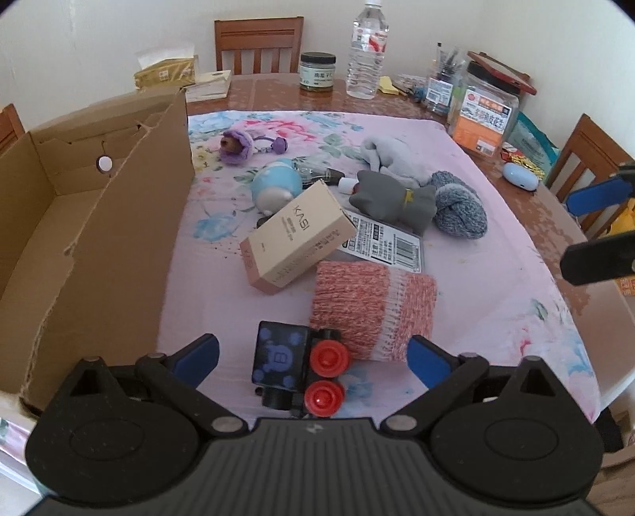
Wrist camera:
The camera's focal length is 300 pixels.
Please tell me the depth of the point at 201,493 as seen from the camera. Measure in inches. ~1.4 in
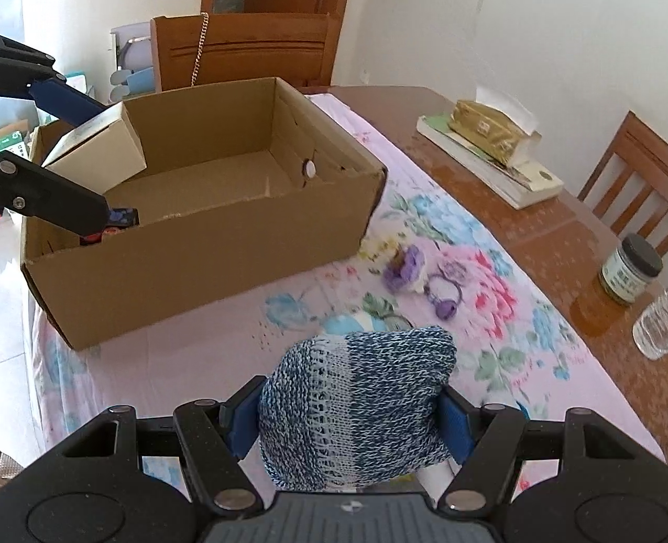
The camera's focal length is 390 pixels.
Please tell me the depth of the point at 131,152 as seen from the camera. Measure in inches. ~5.4 in
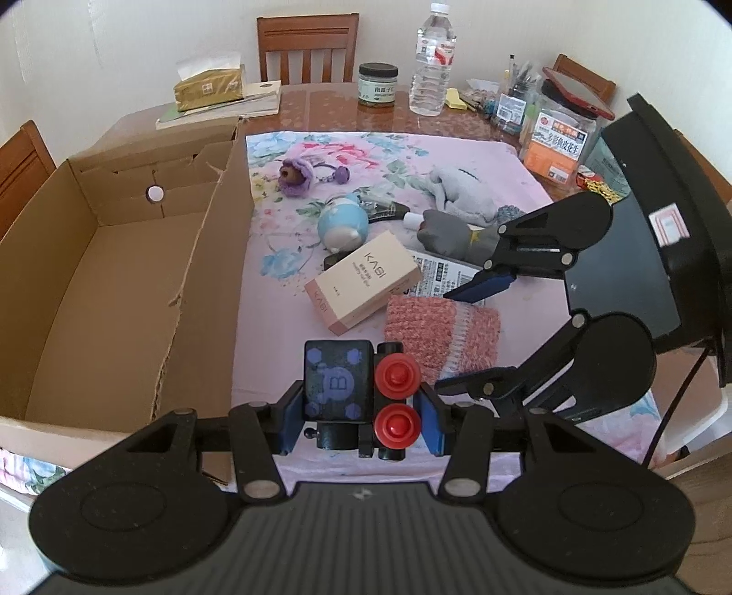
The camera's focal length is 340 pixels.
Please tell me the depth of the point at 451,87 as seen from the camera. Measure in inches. ~47.9 in
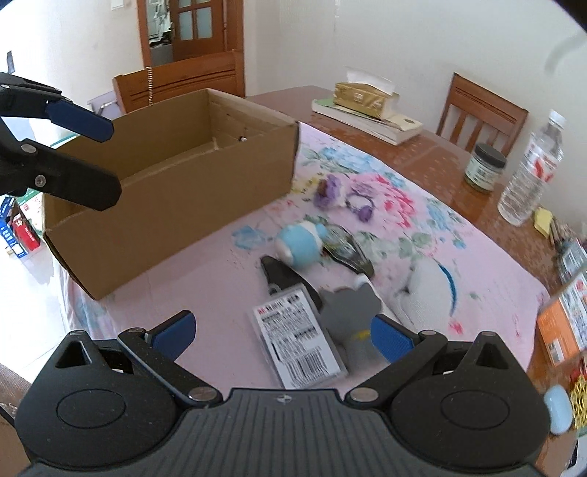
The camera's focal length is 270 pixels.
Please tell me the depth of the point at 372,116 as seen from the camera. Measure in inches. ~21.3 in
